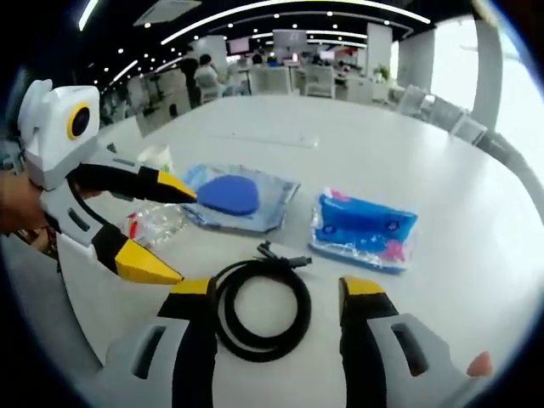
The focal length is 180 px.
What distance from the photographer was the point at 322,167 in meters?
0.341

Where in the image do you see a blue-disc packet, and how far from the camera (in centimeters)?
[238,197], 27.2 centimeters

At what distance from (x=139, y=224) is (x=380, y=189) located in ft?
1.255

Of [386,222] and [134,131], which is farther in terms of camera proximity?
[134,131]

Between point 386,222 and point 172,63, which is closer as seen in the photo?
point 386,222

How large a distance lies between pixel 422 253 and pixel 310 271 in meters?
0.167

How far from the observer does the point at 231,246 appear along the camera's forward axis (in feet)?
0.726

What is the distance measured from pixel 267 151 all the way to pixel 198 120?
47.3 centimetres

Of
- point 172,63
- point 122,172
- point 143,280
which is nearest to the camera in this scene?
point 143,280

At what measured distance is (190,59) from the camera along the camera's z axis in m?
2.237

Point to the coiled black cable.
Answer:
[261, 308]

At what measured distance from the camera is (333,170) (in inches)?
12.99

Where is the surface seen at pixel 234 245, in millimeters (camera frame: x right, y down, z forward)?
(-54, 58, 223)

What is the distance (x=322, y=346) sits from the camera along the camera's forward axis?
5.02 inches

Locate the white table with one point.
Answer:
(443, 183)

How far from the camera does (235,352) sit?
12.2 cm

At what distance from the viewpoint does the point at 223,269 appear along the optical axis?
19.9cm

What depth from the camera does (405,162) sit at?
13.70 inches

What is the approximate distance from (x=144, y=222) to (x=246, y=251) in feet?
0.474

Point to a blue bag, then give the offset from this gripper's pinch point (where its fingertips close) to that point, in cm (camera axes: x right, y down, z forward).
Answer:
(364, 230), offset (10.1, -1.7, 8.1)

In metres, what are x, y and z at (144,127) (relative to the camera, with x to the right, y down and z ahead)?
(-3.359, -1.862, 3.458)
